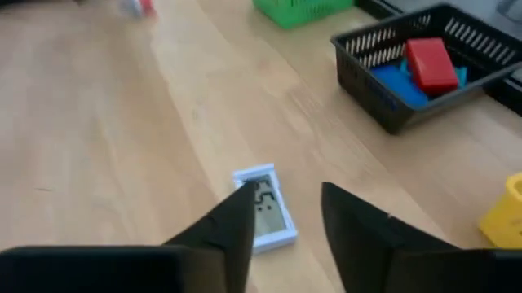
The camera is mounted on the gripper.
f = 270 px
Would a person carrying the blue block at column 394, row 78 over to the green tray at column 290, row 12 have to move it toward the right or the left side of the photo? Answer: Left.
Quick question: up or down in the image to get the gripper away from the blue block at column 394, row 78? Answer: Down.
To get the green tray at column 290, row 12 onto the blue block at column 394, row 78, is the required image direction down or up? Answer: Down.
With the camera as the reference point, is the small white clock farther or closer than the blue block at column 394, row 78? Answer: Closer.
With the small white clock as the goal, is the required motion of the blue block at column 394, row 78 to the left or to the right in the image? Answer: Left.
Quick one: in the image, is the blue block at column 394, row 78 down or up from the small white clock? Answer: Up.
